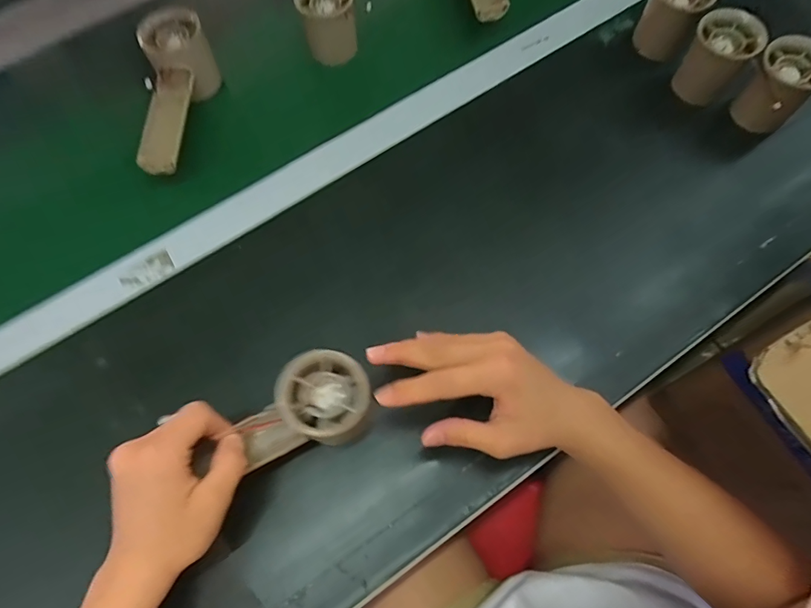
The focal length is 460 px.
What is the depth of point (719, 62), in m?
0.388
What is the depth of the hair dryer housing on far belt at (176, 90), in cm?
42.2
